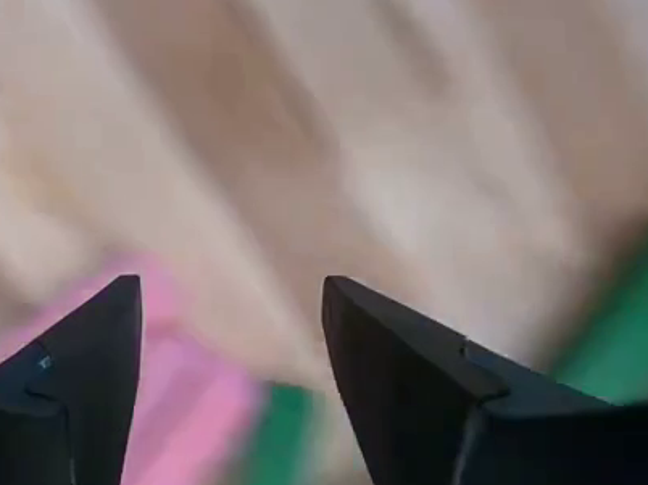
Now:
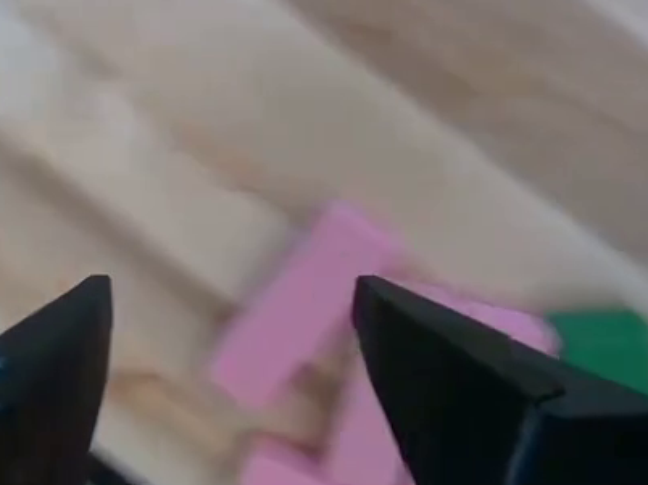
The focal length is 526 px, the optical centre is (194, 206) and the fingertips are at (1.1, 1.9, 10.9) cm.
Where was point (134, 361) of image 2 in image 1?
out of view
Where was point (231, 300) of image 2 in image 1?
[29, 301]
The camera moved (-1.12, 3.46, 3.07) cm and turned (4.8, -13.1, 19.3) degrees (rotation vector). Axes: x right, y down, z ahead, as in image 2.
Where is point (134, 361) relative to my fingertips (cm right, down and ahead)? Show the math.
Match in image 1: out of view, so can't triangulate
Depth by eye ≈ 20.3 cm
Right of the camera = (x - centre x) * depth / focal length = (134 - 194) * 20.3 / 526 = -2.3 cm
Down from the camera = (y - centre y) * depth / focal length = (361 - 206) * 20.3 / 526 = 6.0 cm
Offset = (right, down, depth) - fingertips = (-2.3, 6.0, 20.3) - (1.1, 1.9, 10.9) = (-3.4, 4.1, 9.4) cm
If I closed now, would that point be between the fingertips? no
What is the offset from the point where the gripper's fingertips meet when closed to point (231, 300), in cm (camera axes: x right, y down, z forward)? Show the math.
Match in image 1: (29, 301)
Lens distortion: small
Without the rotation = (29, 301) rotated by (-4.8, 13.1, -19.3) degrees = (197, 371)
Disparity in y = 371 - 300 = 71 px
Pixels from centre = 371 - 206 = 165 px
Depth = (focal length * move down - pixels from centre * move ahead) / disparity = (526 * 3.46 - 165 * 3.07) / 71 = (1819.96 - 506.55) / 71 = 1313.41 / 71 = 18.5 cm
Right of the camera = (x - centre x) * depth / focal length = (231 - 194) * 18.5 / 526 = 1.3 cm
Down from the camera = (y - centre y) * depth / focal length = (300 - 206) * 18.5 / 526 = 3.3 cm
Offset = (right, down, depth) - fingertips = (1.3, 3.3, 18.5) - (1.1, 1.9, 10.9) = (0.2, 1.4, 7.6) cm
If I closed now, would that point be between the fingertips? no
